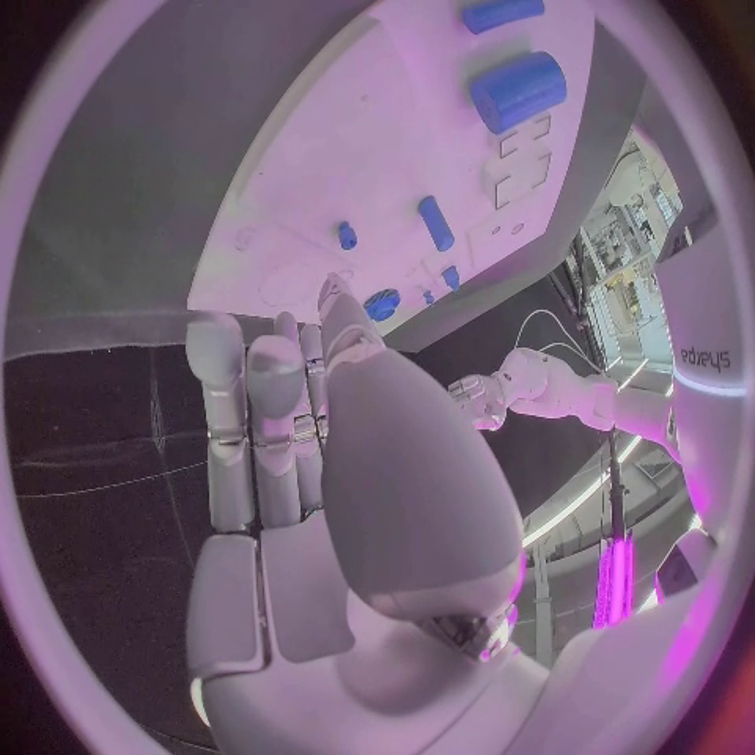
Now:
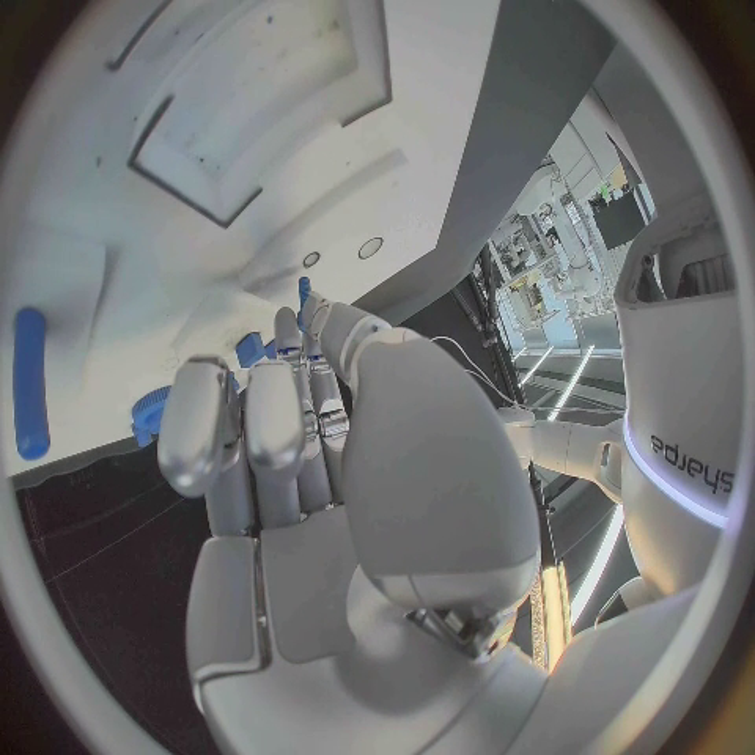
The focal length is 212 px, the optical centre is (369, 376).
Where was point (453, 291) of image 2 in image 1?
[551, 275]
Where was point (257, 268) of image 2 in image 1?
[478, 228]
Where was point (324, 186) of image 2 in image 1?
[512, 200]
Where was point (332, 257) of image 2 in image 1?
[502, 231]
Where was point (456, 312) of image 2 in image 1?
[554, 293]
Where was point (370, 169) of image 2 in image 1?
[527, 195]
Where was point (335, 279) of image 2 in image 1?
[496, 244]
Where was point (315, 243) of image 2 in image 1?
[500, 222]
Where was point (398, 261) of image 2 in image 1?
[524, 240]
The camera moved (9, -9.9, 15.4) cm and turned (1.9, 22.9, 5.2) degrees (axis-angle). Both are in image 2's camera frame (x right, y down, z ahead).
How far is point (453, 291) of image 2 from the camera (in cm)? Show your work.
In image 1: (551, 275)
Lens distortion: too large to triangulate
Estimated depth ≈ 67.9 cm
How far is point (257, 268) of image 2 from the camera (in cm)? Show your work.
In image 1: (478, 228)
Lens distortion: too large to triangulate
Estimated depth ≈ 10.6 cm
